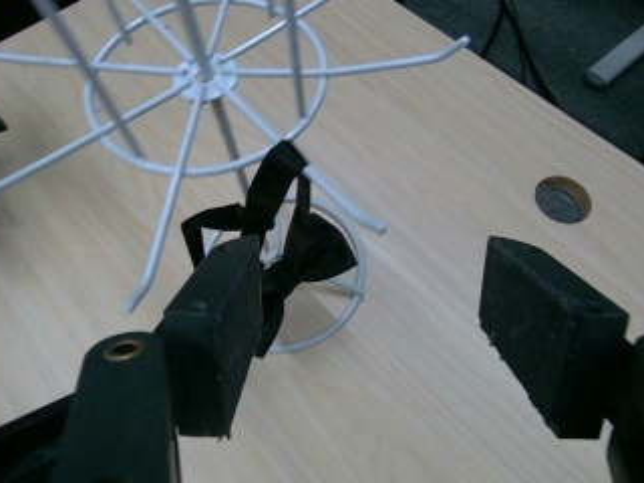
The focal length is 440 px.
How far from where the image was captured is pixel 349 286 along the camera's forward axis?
34.9cm

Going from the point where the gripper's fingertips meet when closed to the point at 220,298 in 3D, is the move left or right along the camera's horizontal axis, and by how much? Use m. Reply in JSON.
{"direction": "left", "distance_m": 0.028}

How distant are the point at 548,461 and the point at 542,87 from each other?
1156 mm

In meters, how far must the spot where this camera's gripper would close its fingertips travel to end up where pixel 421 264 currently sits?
0.26

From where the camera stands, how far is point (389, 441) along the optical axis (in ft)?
1.01

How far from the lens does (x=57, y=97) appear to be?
460mm

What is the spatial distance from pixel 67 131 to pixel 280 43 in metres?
0.24

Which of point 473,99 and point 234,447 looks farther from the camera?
point 473,99

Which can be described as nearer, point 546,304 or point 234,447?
point 546,304

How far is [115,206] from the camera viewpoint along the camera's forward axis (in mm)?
400

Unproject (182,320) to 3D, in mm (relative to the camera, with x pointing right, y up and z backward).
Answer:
(-22, -12, -68)

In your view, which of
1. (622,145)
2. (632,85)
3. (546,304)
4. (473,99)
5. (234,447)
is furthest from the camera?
(632,85)

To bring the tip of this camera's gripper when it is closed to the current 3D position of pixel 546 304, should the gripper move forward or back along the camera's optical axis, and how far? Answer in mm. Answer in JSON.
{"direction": "back", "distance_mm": 37}

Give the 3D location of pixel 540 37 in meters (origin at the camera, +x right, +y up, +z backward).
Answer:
(0.666, 0.623, -1.307)

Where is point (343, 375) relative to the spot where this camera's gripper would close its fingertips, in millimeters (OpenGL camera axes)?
(4, -94, -215)

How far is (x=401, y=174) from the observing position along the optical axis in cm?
40.0

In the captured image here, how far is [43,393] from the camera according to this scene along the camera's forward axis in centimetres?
33.2

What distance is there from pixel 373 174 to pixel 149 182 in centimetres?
20.7

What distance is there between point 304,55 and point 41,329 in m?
0.36

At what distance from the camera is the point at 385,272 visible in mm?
360

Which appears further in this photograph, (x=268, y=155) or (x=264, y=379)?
(x=264, y=379)

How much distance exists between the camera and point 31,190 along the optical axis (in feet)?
1.35

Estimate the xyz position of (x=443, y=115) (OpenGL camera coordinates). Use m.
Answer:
(0.120, 0.124, -0.427)

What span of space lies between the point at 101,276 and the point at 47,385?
0.296ft

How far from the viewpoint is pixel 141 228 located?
1.276ft

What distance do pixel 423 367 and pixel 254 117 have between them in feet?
0.77

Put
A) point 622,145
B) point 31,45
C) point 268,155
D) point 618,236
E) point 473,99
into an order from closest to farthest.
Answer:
1. point 268,155
2. point 618,236
3. point 473,99
4. point 31,45
5. point 622,145
